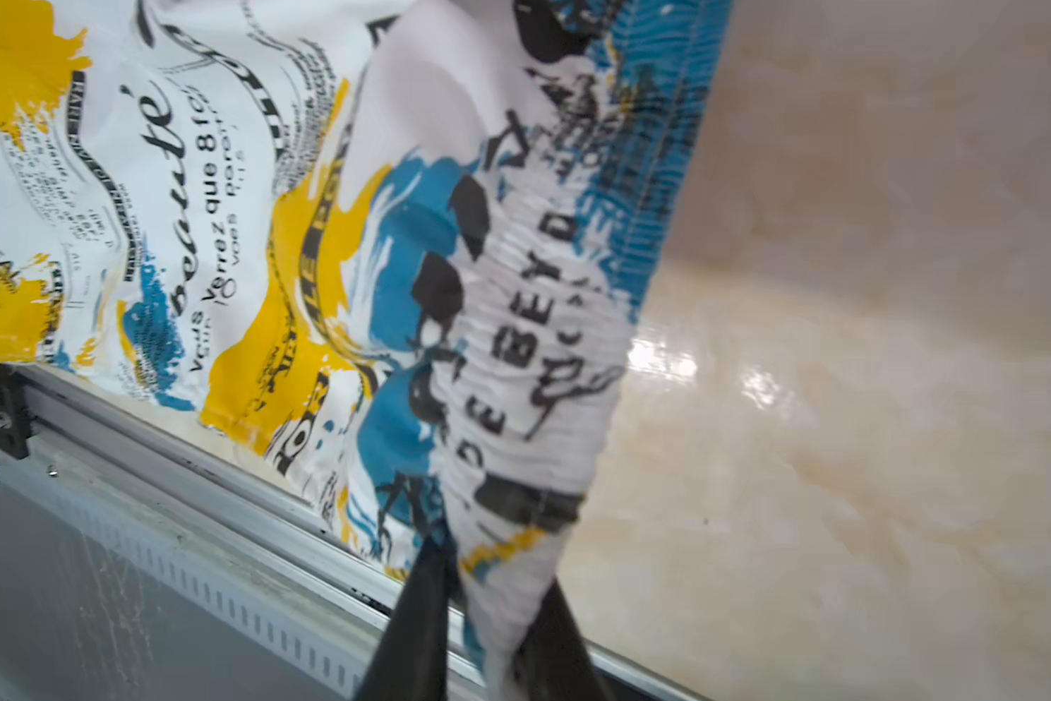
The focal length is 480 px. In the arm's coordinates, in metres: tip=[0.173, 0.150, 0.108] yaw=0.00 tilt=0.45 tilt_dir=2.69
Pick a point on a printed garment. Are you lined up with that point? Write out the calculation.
Printed garment: pixel (291, 118)
Going straight down, the gripper lands at: (571, 359)
Gap right in the image: about -0.077 m
Gap up in the image: about 0.080 m
Image right, in the arm's axes = (cos(yaw), sin(yaw)) = (cos(0.00), sin(0.00)) = (1.000, 0.000)
Image up, in the arm's axes = (-sin(yaw), cos(yaw)) = (0.000, 1.000)
Move = gap right * image right + gap up * image up = -0.077 * (1.000, 0.000) + 0.080 * (0.000, 1.000) = (-0.077, 0.080) m
Target = tip + move = (0.173, 0.150) + (-0.077, 0.080) = (0.096, 0.230) m
Distance to move = sqrt((-0.077)^2 + 0.080^2) = 0.111 m
Lined up (within 0.02 m)? 0.111 >= 0.02, so no
